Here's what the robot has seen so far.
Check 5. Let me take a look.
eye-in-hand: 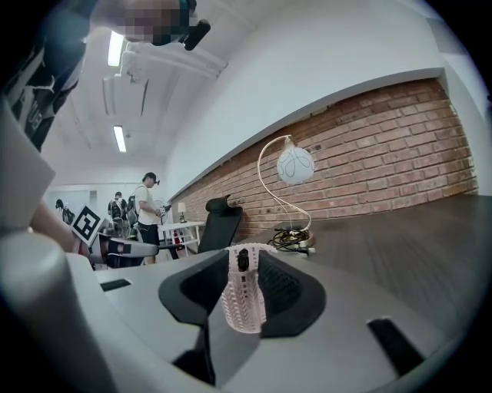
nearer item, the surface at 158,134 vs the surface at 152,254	The surface at 152,254
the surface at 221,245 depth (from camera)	3.0 ft
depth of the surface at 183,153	6.9 ft
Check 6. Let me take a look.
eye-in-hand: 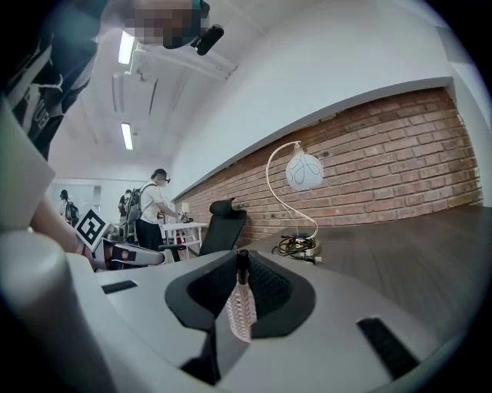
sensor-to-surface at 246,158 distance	3.7 ft
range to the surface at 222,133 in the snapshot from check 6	4.1 ft
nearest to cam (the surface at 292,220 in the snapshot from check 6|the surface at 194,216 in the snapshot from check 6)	The surface at 292,220 in the snapshot from check 6
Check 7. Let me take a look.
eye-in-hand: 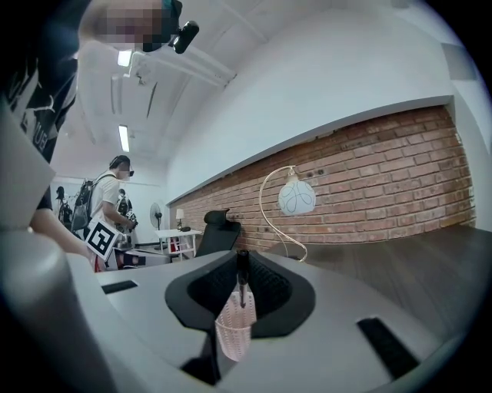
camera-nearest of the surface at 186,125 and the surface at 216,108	The surface at 216,108
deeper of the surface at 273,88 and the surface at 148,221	The surface at 148,221
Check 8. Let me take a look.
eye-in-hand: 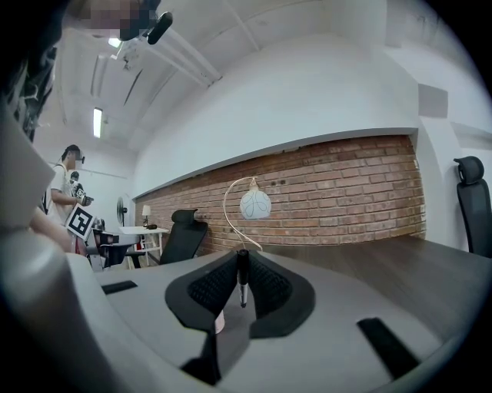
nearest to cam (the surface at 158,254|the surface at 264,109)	The surface at 264,109
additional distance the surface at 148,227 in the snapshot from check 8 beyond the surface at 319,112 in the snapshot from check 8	2.6 ft
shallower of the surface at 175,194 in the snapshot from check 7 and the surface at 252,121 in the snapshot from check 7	The surface at 252,121 in the snapshot from check 7
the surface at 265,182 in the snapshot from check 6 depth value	3.1 ft
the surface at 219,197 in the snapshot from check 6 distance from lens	4.9 ft
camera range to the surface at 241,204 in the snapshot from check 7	3.7 ft
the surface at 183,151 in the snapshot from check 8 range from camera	4.3 ft
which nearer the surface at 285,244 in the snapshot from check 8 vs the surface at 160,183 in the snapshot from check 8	The surface at 285,244 in the snapshot from check 8
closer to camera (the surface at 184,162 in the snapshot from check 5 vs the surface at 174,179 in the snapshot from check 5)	The surface at 184,162 in the snapshot from check 5
